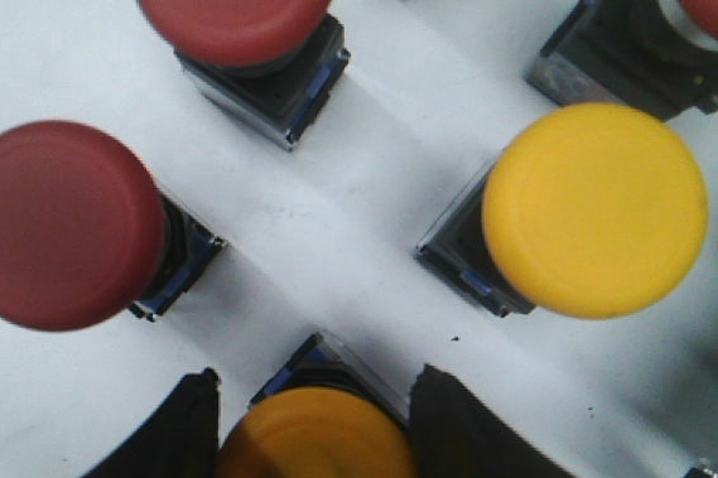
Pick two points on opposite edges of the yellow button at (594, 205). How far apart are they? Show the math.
Actual size ≈ 3.7 cm
Edge pixels: (594, 104), (594, 317)
Size in the image = 317 - 104 = 213 px
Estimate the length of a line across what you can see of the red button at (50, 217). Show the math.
Actual size ≈ 3.7 cm
Edge pixels: (0, 136), (111, 314)
Size in the image = √((111 - 0)² + (314 - 136)²) = 210 px
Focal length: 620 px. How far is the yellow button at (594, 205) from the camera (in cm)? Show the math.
Depth = focal length × actual size / size in the image = 620 × 3.7 / 213 = 10.8 cm
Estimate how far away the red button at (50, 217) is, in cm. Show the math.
Depth = focal length × actual size / size in the image = 620 × 3.7 / 210 = 10.9 cm
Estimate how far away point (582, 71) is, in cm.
15.8
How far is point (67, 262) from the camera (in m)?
0.110
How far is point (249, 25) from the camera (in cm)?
11.0
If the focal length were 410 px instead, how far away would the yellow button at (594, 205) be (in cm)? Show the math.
Depth = focal length × actual size / size in the image = 410 × 3.7 / 213 = 7.1 cm
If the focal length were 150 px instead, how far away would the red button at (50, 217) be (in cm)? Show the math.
Depth = focal length × actual size / size in the image = 150 × 3.7 / 210 = 2.6 cm
